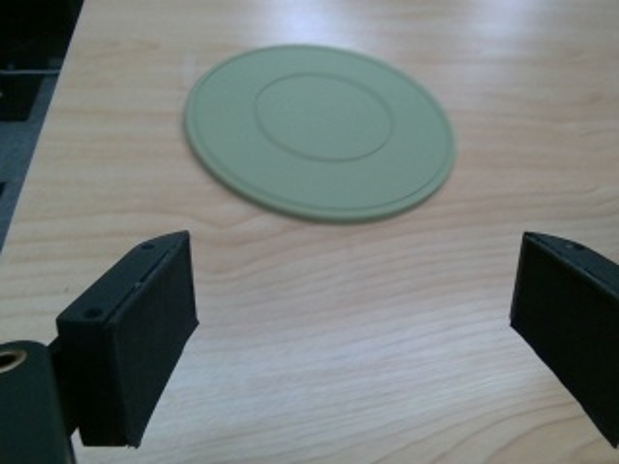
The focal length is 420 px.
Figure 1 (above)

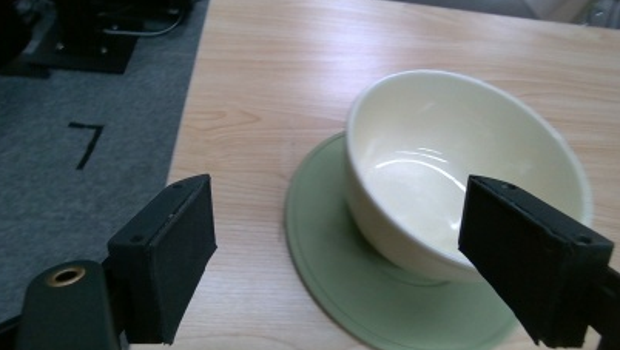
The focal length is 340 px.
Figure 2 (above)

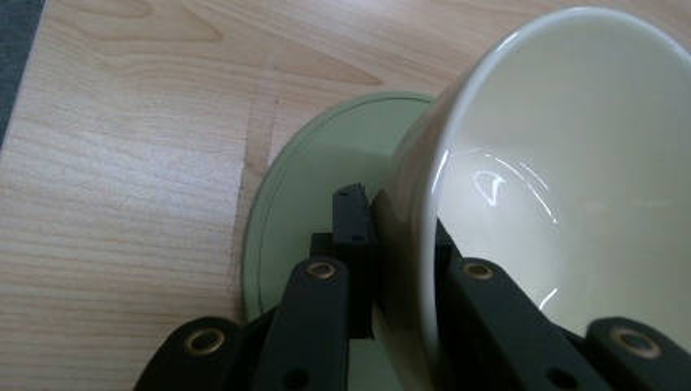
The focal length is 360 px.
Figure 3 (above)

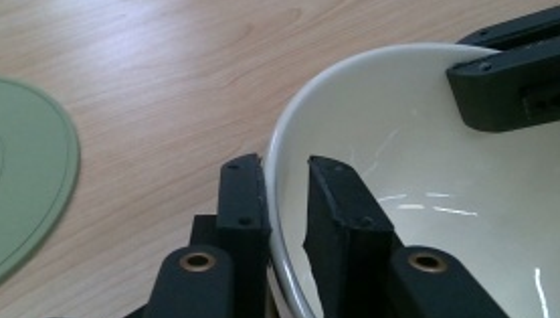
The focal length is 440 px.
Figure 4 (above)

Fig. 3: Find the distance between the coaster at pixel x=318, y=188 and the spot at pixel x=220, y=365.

9.1 cm

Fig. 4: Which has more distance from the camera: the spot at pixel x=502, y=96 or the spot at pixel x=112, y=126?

the spot at pixel x=112, y=126

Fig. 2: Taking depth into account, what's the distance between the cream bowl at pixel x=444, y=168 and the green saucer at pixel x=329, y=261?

10.0 cm

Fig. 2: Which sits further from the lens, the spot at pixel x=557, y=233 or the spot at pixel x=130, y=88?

the spot at pixel x=130, y=88

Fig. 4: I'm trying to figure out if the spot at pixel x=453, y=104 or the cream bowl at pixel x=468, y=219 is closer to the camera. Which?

the spot at pixel x=453, y=104

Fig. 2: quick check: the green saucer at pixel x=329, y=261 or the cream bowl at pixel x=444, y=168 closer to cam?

the green saucer

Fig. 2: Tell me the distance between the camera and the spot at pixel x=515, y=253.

7.6 cm

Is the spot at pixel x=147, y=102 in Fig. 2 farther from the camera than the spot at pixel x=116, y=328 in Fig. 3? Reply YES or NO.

YES

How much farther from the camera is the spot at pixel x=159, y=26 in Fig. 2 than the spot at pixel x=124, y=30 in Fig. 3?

109.7 cm

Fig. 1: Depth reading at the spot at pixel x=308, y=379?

15.8 cm

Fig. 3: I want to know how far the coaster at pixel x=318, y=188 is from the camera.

13.9 cm

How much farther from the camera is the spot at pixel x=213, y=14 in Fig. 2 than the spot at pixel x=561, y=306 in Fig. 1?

23.3 cm

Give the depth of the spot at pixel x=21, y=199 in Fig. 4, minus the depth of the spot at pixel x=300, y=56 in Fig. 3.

6.1 cm

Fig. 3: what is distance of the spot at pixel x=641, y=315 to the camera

15.1 cm

